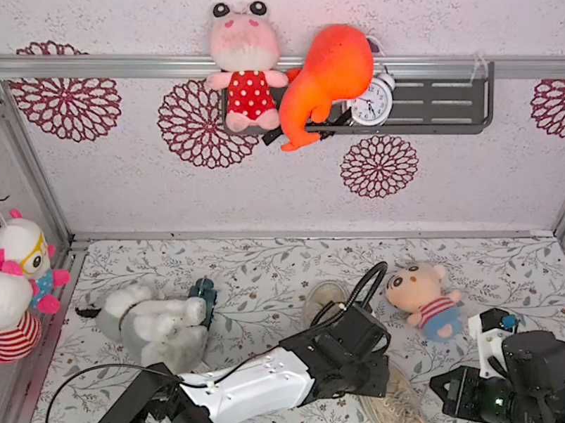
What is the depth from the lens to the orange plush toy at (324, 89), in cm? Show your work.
Real size ≈ 21.1 cm
Edge pixels: (294, 149), (354, 29)
Apparent size = √((354 − 294)² + (149 − 29)²) = 134 px
Focal length ≈ 520 px
Depth = focal length × real size ÷ apparent size = 520 × 21.1 ÷ 134 = 81.9 cm
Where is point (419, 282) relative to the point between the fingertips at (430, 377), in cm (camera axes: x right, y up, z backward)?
5.5, 13.8, -29.0
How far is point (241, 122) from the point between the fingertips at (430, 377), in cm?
52.2
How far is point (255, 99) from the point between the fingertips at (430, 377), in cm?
53.3
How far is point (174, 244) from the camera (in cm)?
123.1
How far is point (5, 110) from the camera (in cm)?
98.6
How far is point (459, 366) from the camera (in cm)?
65.2
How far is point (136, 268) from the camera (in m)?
1.178
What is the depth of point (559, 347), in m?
0.539
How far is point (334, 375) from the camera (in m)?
0.671
